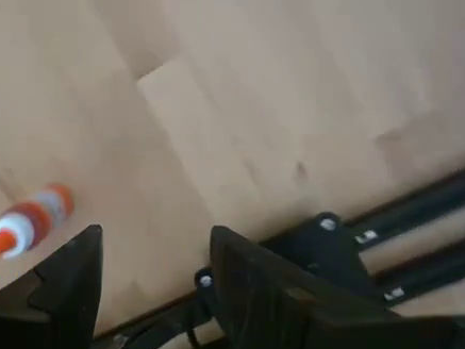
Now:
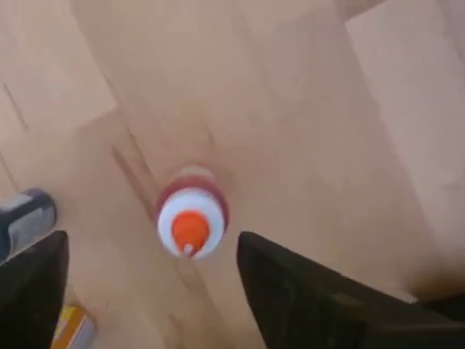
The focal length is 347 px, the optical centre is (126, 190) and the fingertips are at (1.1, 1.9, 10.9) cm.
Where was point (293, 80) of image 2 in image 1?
[109, 123]
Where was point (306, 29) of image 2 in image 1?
[112, 87]
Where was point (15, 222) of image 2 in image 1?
out of view
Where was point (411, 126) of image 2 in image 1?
[191, 150]
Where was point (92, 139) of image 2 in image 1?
out of view
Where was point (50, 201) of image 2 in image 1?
out of view
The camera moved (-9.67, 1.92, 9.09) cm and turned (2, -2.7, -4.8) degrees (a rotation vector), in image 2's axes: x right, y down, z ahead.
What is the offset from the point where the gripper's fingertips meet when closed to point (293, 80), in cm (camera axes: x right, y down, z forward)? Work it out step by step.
Same point in image 1: (109, 123)
Lens distortion: small
With the camera's turn undone = (109, 123) rotated by (-2, 2.7, 4.8) degrees = (131, 135)
Disparity in x = 131 − 293 = -162 px
Pixels from centre = 131 − 126 = 5 px
Depth = (focal length × move right − pixels from centre × move ahead) ÷ disparity = (347 × (-9.67) − 5 × 9.09) ÷ (-162) = (-3355.49 − 45.45) ÷ (-162) = -3400.94 ÷ (-162) = 21.0 cm
Right of the camera = (x − centre x) × depth ÷ focal length = (293 − 126) × 21.0 ÷ 347 = 10.1 cm
Down from the camera = (y − centre y) × depth ÷ focal length = (80 − 190) × 21.0 ÷ 347 = -6.7 cm
From the fingertips = (right, down, depth) − fingertips = (10.1, -6.7, 21.0) − (1.1, 1.9, 10.9) = (9.0, -8.6, 10.1) cm
Between the fingers? no
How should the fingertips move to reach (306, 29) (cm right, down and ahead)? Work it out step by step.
Same point in image 1: (112, 87)
Lens distortion: small
With the camera's turn undone = (112, 87) rotated by (-2, 2.7, 4.8) degrees = (136, 100)
Disparity in x = 136 − 306 = -170 px
Pixels from centre = 136 − 126 = 10 px
Depth = (focal length × move right − pixels from centre × move ahead) ÷ disparity = (347 × (-9.67) − 10 × 9.09) ÷ (-170) = (-3355.49 − 90.9) ÷ (-170) = -3446.39 ÷ (-170) = 20.3 cm
Right of the camera ≈ 10.7 cm
Down from the camera ≈ -9.6 cm
From the fingertips = (right, down, depth) − fingertips = (10.7, -9.6, 20.3) − (1.1, 1.9, 10.9) = (9.6, -11.5, 9.4) cm
Between the fingers? no
